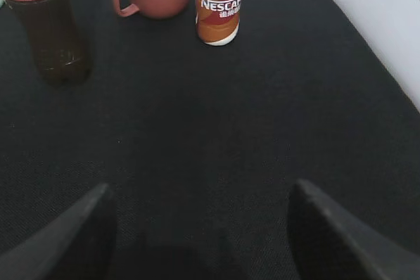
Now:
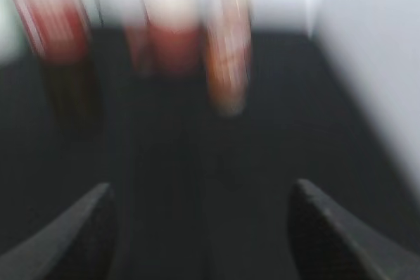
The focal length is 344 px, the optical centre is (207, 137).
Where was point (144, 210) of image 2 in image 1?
[136, 127]
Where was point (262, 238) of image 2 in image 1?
[258, 141]
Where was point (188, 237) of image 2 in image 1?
[183, 148]
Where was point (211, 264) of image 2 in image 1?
[208, 170]
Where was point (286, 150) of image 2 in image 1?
[279, 54]
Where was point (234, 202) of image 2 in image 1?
[227, 111]
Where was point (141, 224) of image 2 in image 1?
[134, 141]
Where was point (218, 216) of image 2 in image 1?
[212, 125]
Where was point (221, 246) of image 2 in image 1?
[217, 153]
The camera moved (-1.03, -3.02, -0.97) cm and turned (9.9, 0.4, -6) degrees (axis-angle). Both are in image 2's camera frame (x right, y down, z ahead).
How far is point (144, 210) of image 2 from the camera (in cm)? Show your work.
Match in image 1: (136, 127)
Lens distortion: small
Without the rotation = (136, 127) rotated by (-9.9, -0.4, 6) degrees = (131, 179)
Disparity in y = 179 − 210 = -31 px
Pixels from centre = 179 − 137 = 42 px
Depth = (focal length × move down − pixels from centre × move ahead) ÷ disparity = (344 × (-3.02) − 42 × (-0.97)) ÷ (-31) = (-1038.88 − (-40.74)) ÷ (-31) = -998.14 ÷ (-31) = 32.2 cm
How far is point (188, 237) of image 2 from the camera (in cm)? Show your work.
Match in image 1: (183, 148)
Lens distortion: small
Without the rotation = (183, 148) rotated by (-9.9, -0.4, 6) degrees = (176, 206)
Disparity in y = 206 − 237 = -31 px
Pixels from centre = 206 − 137 = 69 px
Depth = (focal length × move down − pixels from centre × move ahead) ÷ disparity = (344 × (-3.02) − 69 × (-0.97)) ÷ (-31) = (-1038.88 − (-66.93)) ÷ (-31) = -971.95 ÷ (-31) = 31.4 cm
